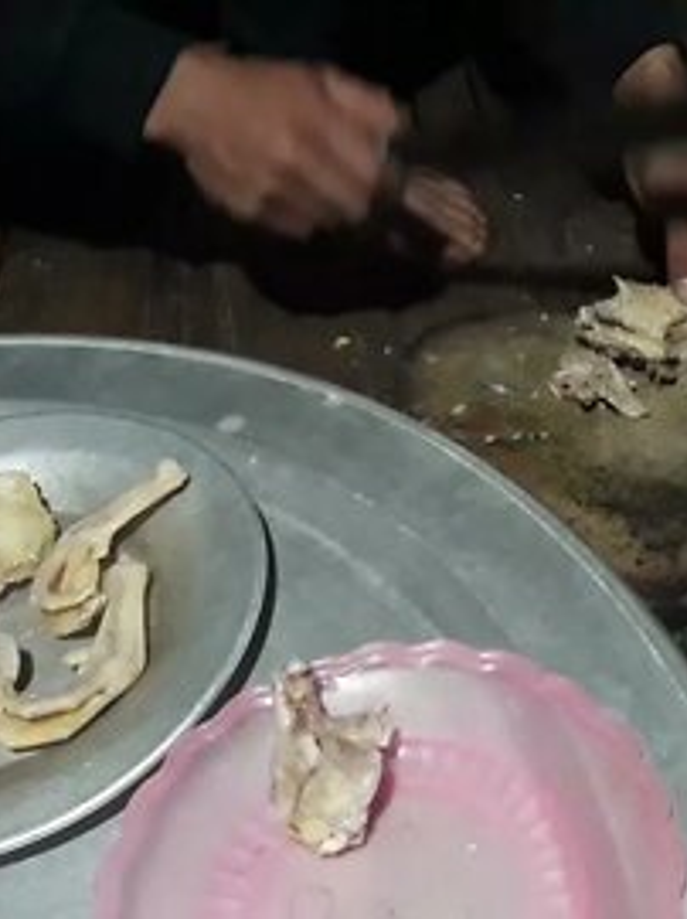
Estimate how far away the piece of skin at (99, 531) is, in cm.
76.8
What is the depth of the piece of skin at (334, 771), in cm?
65.5
